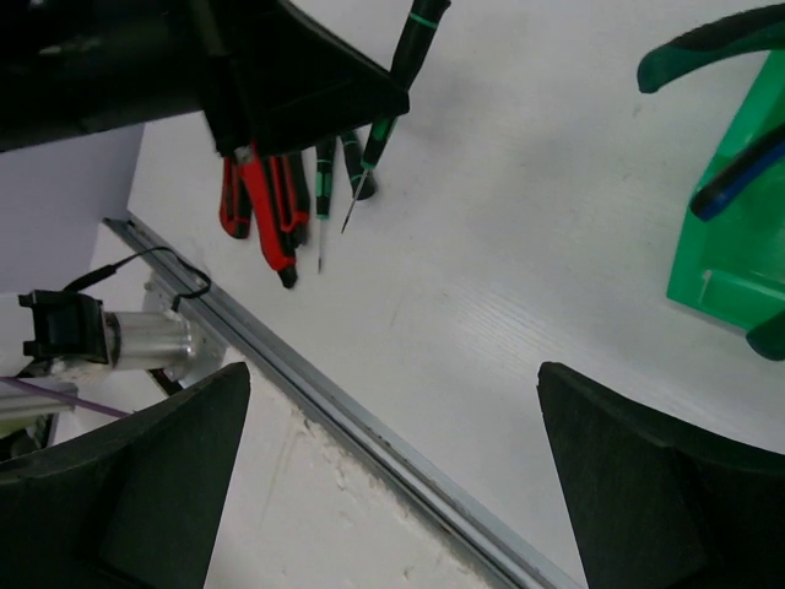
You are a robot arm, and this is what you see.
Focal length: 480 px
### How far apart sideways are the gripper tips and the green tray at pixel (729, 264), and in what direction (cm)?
My estimate is 14.8 centimetres to the right.

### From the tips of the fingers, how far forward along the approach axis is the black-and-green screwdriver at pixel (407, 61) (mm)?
About 177 millimetres.

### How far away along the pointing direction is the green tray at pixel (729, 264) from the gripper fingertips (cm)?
Roughly 6.7 centimetres ahead of the tips.

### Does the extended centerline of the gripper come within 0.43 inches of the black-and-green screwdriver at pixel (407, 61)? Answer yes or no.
no

